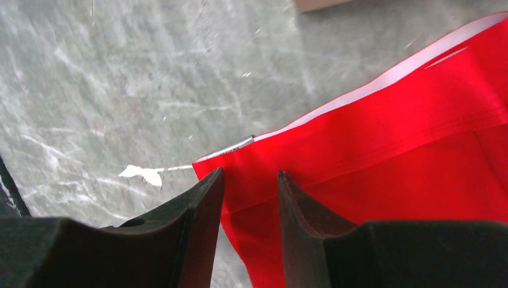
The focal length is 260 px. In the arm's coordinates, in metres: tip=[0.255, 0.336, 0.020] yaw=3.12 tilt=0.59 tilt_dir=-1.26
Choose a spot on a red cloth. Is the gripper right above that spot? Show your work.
Red cloth: pixel (397, 156)
Where the gripper would land: (250, 173)
Gap right in the image ≈ 0.078 m
Gap up in the image ≈ 0.017 m
Image right, in the arm's axes = (cos(yaw), sin(yaw)) = (cos(3.12), sin(3.12)) = (-1.000, 0.022)
Image up, in the arm's axes = (-sin(yaw), cos(yaw)) = (-0.022, -1.000)
Move = gap right × image right + gap up × image up = 0.078 × (-1.000, 0.022) + 0.017 × (-0.022, -1.000) = (-0.078, -0.015) m
New position = tip + move = (0.255, 0.336) + (-0.078, -0.015) = (0.177, 0.321) m
Length of the move = √((-0.078)² + (-0.015)²) = 0.079 m
Lined up (within 0.02 m)? 0.079 ≥ 0.02, so no
